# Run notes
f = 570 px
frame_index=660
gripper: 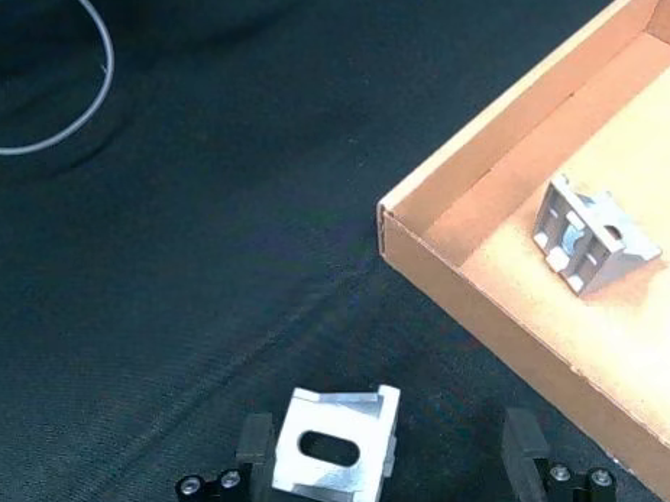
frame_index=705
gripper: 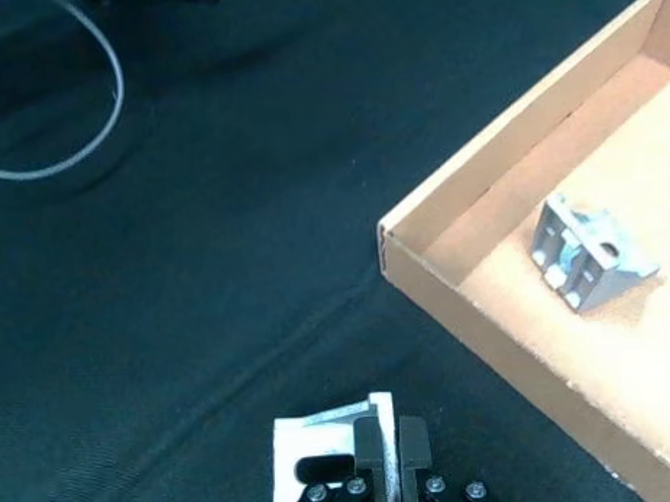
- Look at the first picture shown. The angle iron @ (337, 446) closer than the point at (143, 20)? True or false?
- true
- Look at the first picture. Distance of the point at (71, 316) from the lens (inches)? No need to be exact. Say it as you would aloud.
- nine inches
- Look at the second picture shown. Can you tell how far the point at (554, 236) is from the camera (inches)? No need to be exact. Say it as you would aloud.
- nine inches
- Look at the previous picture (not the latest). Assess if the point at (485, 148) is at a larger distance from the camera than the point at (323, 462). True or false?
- true
